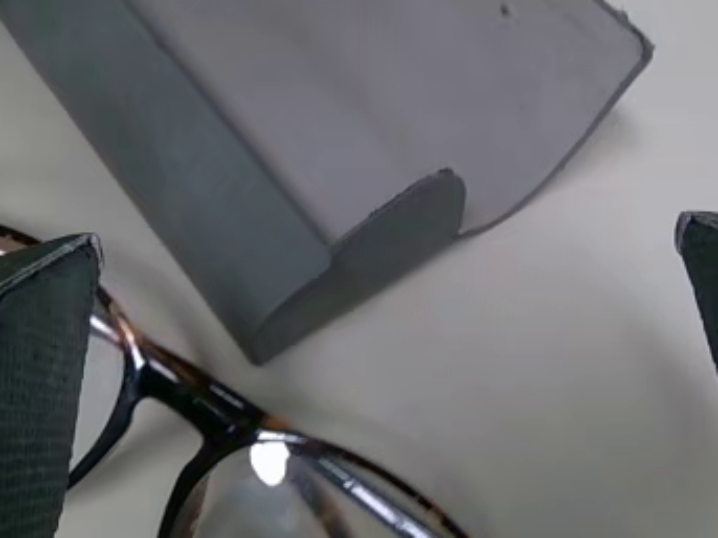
What distance is the spot at [534, 107] from the camera at? [centimetres] No need to be exact.

21

Distance of the spot at [191, 91] from the lens? [centimetres] No need to be exact.

16

Give me the depth of the spot at [166, 107]. [centimetres] No need to be exact.

16

Camera distance of the spot at [245, 82]? [centimetres] No need to be exact.

21

For the log: distance between the spot at [476, 417] and the spot at [166, 107]? [centimetres] No need to be exact.

9

Give the depth of the spot at [409, 212] relative to the camera. [centimetres] No need to be exact.

16

i need the depth for the spot at [164, 536]
[centimetres] No need to be exact.

13

